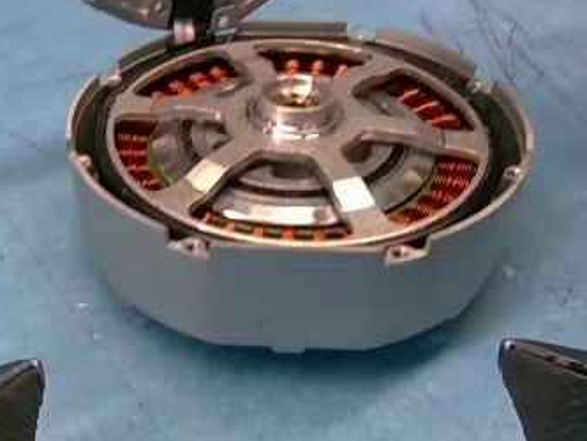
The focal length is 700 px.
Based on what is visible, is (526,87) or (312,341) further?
(526,87)

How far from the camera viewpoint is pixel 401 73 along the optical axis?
16.8 cm

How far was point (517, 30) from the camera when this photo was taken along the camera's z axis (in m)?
0.266

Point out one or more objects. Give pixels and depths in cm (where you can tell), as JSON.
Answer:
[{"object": "wheel", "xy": [298, 145], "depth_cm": 14.3}, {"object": "housing", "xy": [298, 231]}]

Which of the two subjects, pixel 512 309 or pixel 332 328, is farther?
pixel 512 309

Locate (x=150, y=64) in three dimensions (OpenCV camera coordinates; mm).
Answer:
(-34, -37, 166)

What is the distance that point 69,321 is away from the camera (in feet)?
0.463

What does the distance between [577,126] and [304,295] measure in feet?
0.437

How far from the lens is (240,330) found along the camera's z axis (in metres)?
0.123

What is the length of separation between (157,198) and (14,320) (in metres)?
0.043

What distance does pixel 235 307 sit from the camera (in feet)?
0.390

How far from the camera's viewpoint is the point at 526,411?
0.100 meters

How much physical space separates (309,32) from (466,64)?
0.126 ft

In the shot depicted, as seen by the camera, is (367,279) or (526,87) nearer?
(367,279)

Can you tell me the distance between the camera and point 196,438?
0.122 m

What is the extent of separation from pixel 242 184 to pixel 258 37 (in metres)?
0.053

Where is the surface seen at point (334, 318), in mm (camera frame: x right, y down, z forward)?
(7, 17, 123)

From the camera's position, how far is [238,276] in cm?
11.5
